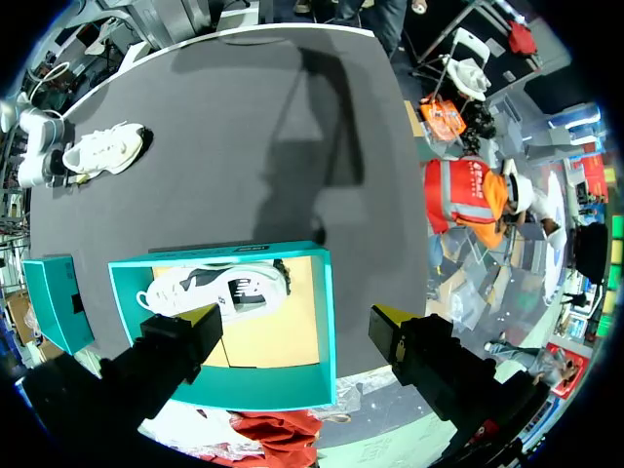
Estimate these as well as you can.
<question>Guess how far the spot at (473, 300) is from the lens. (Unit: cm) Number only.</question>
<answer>131.2</answer>
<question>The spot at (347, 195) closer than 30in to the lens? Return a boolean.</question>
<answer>true</answer>
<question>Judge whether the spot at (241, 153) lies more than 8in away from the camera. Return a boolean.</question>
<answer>true</answer>
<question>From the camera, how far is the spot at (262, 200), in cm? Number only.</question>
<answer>39.3</answer>
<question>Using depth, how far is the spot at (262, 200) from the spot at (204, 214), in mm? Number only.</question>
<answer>124</answer>
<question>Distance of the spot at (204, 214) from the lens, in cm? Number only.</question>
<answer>38.3</answer>
